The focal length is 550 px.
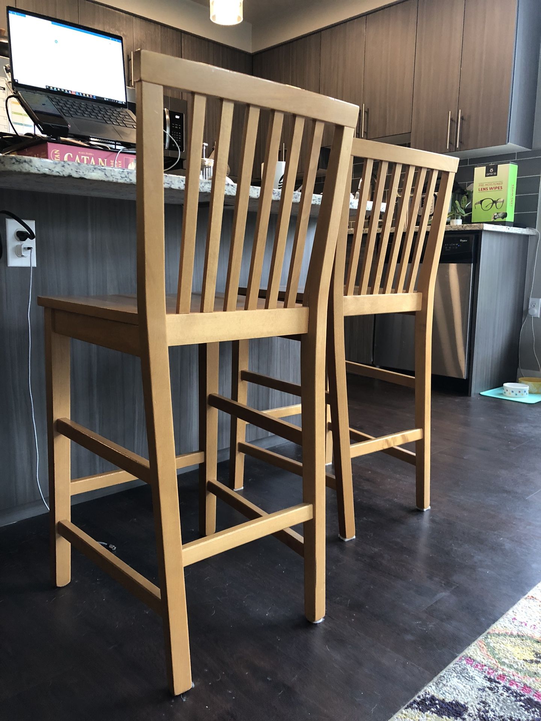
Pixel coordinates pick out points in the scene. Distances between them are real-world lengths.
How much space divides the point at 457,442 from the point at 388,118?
2.50 m

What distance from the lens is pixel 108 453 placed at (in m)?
1.00

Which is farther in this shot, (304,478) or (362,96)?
(362,96)

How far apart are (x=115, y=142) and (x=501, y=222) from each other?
2388 mm

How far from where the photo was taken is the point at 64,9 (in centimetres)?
351

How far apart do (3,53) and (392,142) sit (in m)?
2.75

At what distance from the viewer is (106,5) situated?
369 cm

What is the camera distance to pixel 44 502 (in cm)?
154

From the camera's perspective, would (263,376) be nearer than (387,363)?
Yes

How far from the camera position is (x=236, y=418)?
5.57ft

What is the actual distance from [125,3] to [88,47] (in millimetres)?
2780

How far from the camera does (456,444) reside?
2.20 m

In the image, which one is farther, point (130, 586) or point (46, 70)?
point (46, 70)

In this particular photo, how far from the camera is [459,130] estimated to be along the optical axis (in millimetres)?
3350

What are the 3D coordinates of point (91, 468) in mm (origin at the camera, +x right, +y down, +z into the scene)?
(-534, 323, 1634)

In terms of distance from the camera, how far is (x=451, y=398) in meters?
2.96

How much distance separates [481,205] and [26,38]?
2.59 m

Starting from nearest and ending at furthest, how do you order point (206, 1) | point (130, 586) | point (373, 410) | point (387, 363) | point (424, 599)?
point (130, 586) < point (424, 599) < point (373, 410) < point (387, 363) < point (206, 1)

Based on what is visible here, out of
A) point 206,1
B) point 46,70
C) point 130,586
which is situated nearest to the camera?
point 130,586

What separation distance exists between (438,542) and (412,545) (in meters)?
0.07

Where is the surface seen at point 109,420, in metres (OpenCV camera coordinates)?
(-0.49, 0.18, 1.66)

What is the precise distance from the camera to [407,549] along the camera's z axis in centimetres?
139

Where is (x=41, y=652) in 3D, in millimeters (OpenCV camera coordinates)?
(-417, 533, 997)
